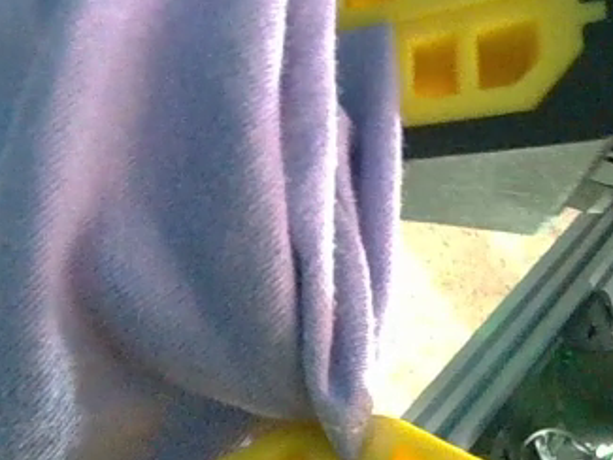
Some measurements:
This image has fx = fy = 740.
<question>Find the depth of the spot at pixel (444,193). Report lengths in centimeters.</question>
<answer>12.8</answer>
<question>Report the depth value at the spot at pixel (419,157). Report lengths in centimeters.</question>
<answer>11.4</answer>
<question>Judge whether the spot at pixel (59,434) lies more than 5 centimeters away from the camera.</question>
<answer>yes</answer>
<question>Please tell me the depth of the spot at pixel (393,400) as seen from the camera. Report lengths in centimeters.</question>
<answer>40.2</answer>
